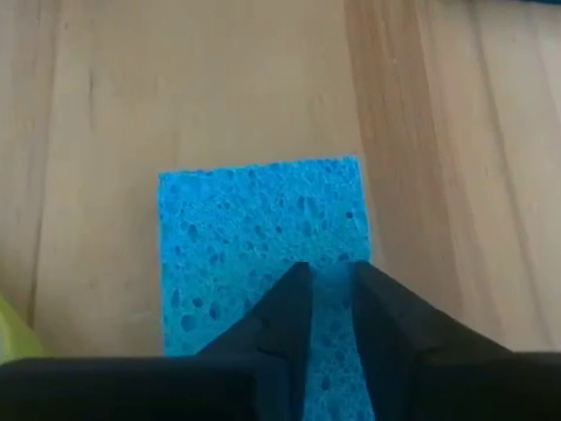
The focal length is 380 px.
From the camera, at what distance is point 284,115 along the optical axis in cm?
13.7

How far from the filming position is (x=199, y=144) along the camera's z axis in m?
0.14

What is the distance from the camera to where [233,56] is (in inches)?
5.63

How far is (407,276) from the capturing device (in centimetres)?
12.2

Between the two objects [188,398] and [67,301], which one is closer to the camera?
[188,398]

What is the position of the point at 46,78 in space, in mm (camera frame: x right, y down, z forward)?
(-87, -49, 144)

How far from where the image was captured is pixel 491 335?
116mm

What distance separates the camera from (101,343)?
0.12 meters

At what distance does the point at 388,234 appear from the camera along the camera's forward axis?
125mm

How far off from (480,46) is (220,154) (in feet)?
0.35

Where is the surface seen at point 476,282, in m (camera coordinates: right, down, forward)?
(0.064, 0.024, 0.120)

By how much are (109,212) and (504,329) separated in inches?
5.34

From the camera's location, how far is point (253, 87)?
140 millimetres

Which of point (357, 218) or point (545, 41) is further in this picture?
point (545, 41)

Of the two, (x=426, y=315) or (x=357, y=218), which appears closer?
(x=426, y=315)

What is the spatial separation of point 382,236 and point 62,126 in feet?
0.39

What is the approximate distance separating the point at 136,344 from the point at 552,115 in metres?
0.16

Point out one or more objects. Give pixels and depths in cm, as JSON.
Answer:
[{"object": "flat blue rectangular sponge", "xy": [265, 253], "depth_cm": 11.0}]
